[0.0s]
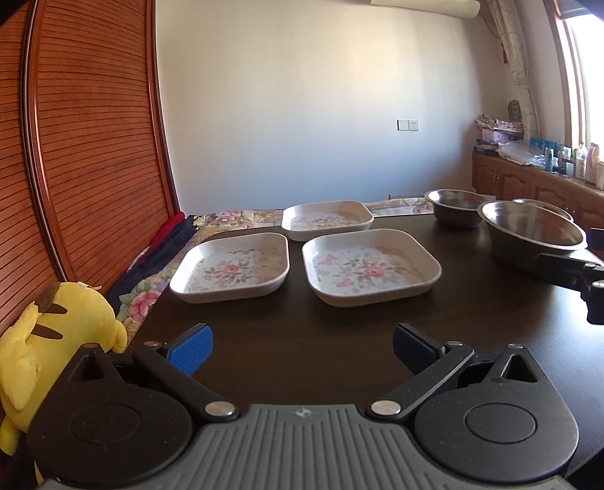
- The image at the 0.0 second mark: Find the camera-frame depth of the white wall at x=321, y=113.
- I'd estimate 1.87 meters.
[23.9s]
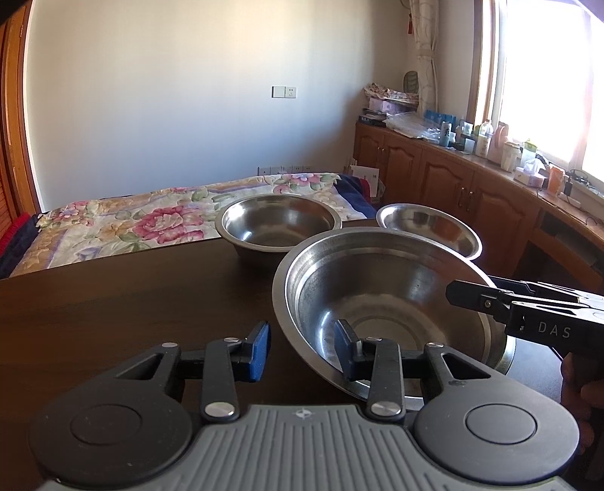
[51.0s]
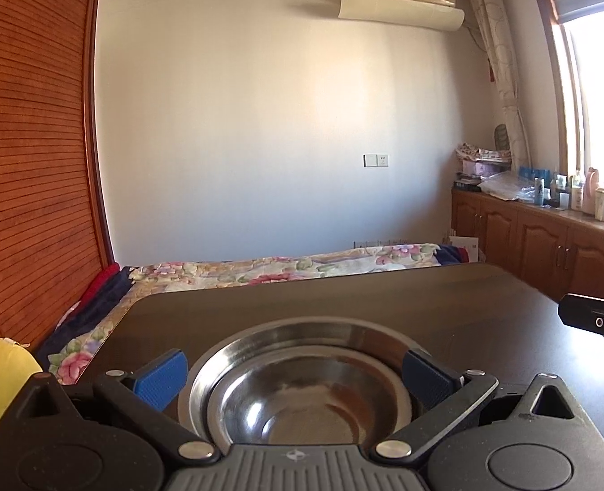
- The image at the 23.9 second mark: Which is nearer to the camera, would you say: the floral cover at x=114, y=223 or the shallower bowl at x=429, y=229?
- The shallower bowl is closer.
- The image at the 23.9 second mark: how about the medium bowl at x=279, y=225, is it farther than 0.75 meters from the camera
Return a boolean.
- False
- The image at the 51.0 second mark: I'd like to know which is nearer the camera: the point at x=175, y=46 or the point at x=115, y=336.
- The point at x=115, y=336, by the look of it.
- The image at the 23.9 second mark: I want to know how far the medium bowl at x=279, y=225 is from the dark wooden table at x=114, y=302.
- Approximately 0.20 meters.
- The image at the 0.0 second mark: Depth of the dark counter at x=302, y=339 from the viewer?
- Roughly 0.25 meters from the viewpoint.
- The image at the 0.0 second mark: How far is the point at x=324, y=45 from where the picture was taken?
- It's 1.62 meters away.
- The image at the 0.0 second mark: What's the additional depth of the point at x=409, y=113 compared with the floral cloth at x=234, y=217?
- Roughly 0.42 meters farther from the camera.
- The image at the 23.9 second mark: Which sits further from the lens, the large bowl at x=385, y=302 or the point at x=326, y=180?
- The point at x=326, y=180, it's more distant.
